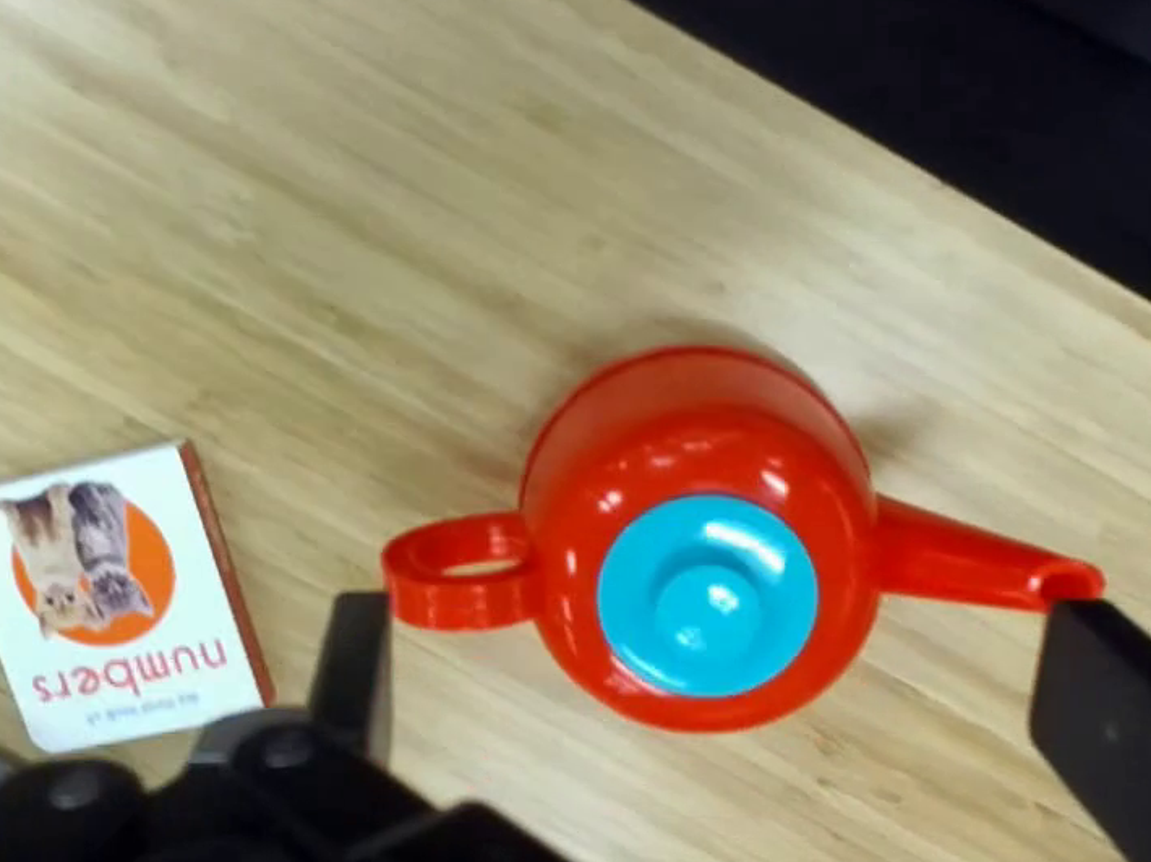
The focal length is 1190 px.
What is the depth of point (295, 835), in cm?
10.4
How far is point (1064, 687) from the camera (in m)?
0.154
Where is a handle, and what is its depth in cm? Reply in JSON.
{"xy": [438, 574], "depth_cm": 33.2}
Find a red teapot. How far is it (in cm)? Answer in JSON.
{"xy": [697, 550], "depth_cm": 30.8}
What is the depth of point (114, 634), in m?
0.426
